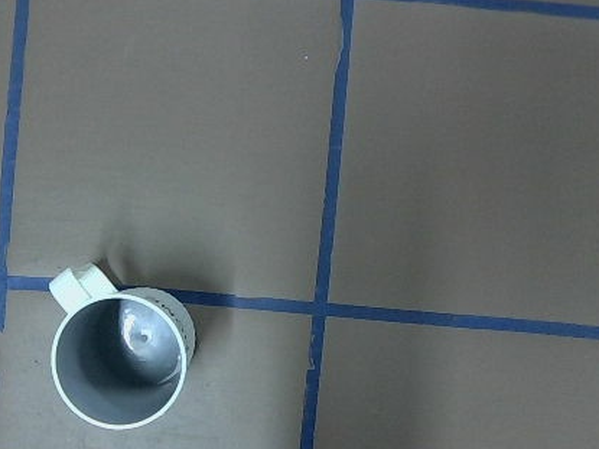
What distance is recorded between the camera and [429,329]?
1.656 feet

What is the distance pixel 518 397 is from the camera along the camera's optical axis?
0.508m

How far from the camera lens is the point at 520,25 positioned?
20.27 inches

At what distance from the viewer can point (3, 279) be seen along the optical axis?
483mm

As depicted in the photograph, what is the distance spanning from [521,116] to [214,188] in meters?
0.234

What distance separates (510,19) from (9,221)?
400 millimetres

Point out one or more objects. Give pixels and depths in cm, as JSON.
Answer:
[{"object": "cup", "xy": [119, 358], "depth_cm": 48.7}]

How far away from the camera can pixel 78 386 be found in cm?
41.8

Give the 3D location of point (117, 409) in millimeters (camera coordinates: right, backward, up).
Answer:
(-118, -424, -120)

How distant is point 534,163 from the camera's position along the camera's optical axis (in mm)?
513

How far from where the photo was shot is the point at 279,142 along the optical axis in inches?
19.68

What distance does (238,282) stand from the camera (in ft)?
1.626

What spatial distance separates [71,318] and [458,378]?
28.5 cm

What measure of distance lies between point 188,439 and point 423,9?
0.365 metres

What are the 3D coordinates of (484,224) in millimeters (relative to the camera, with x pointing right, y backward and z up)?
(137, -509, 0)
